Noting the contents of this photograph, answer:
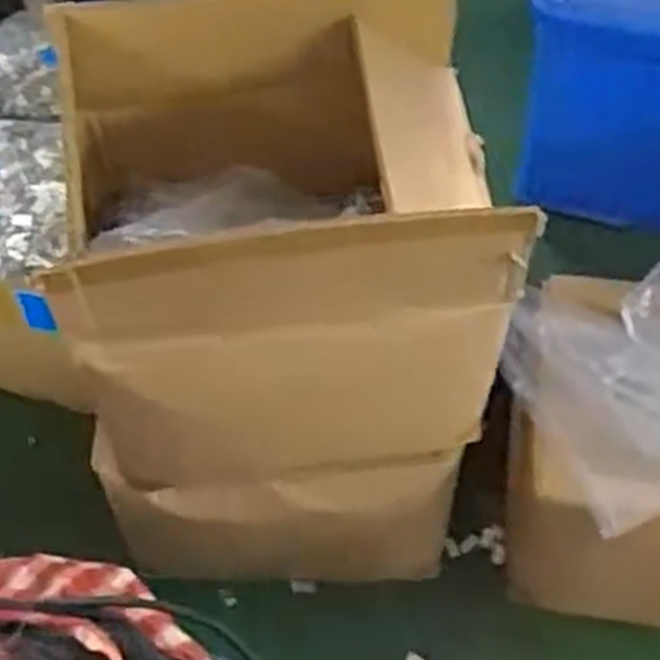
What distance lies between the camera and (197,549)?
1053 mm

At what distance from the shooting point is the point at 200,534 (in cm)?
101.9

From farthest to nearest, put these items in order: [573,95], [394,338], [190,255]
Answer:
[573,95]
[394,338]
[190,255]

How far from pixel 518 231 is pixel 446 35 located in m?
0.25

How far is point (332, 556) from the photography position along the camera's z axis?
1081 mm

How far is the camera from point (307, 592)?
3.705 ft

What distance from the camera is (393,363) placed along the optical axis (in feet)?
2.64

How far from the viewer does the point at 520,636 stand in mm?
1096

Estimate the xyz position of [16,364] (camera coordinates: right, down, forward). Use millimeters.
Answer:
(-363, 40, 1193)

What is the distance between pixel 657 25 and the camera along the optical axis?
983mm

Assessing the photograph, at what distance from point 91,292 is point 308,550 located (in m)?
0.48

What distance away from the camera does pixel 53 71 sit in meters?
1.12

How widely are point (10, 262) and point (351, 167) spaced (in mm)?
340

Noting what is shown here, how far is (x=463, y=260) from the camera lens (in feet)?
2.31

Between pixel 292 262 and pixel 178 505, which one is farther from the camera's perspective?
pixel 178 505

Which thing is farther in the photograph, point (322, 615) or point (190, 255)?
point (322, 615)

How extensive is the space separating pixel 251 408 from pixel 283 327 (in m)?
0.11

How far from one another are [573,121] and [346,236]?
539 mm

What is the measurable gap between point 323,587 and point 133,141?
523mm

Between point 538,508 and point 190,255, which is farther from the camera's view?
point 538,508

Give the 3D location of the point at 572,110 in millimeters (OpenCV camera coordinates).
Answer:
(256, -233, 1099)

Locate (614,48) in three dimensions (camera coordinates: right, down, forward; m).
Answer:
(0.277, -0.275, 1.011)

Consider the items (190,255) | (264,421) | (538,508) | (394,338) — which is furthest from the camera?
(538,508)
